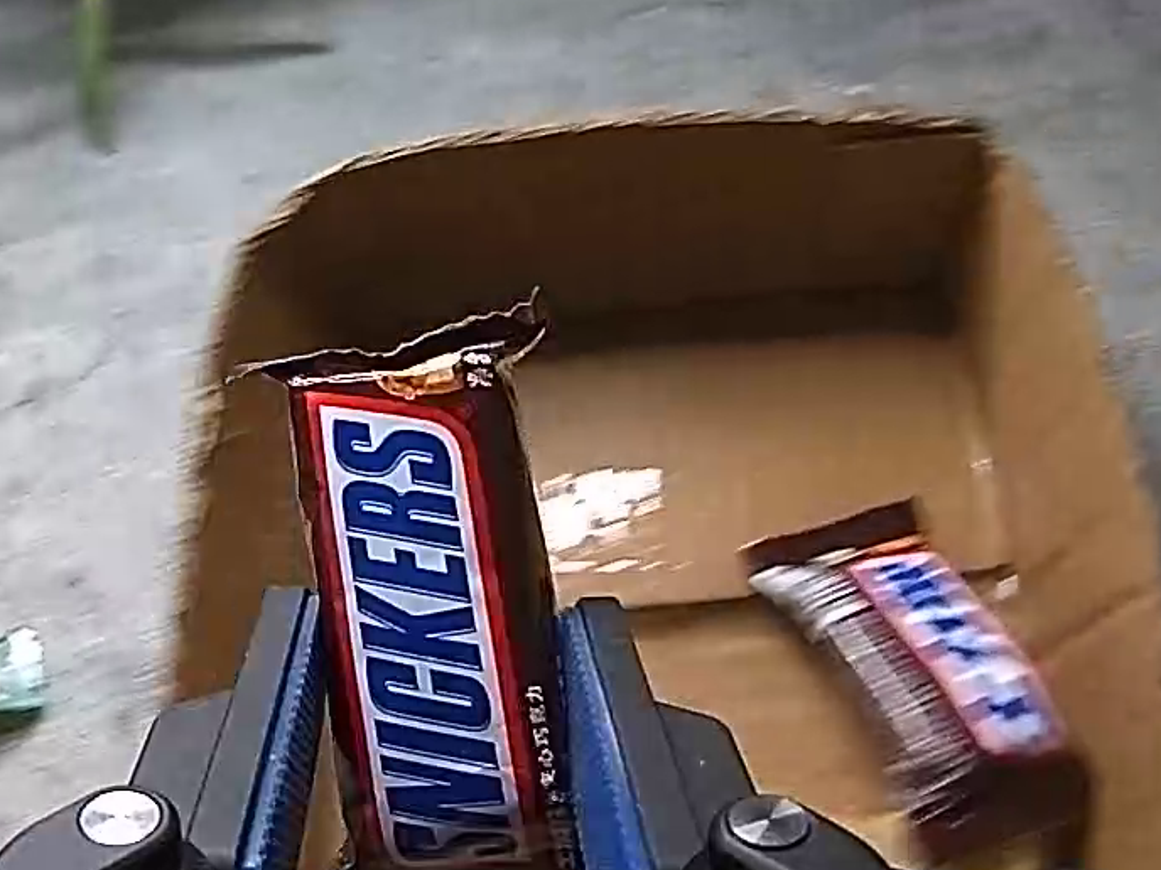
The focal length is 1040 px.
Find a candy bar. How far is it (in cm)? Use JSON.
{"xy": [419, 506], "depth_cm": 11.6}
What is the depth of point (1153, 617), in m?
0.143
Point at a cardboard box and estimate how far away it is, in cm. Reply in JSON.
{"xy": [804, 317], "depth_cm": 24.7}
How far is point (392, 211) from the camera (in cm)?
23.5
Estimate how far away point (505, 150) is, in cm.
22.1
